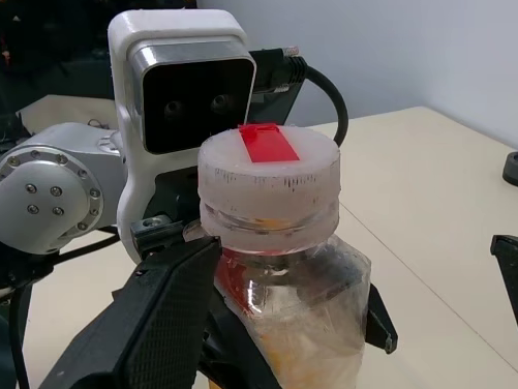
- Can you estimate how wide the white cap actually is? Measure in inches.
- Approximately 1.6 inches
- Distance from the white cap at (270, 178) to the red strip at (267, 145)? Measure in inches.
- Approximately 0.7 inches
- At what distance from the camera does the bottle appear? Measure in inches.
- Approximately 4.9 inches
